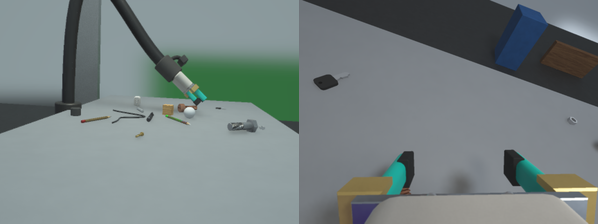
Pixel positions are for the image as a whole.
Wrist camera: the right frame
- How far away from the viewer does the spot at column 324, row 119 sit?
- 17.1 centimeters.
- In this picture, how far from the camera is the spot at column 576, row 141?
- 26.1 centimeters.
- Say the depth of the key at column 329, row 80.
- 20.1 centimeters.
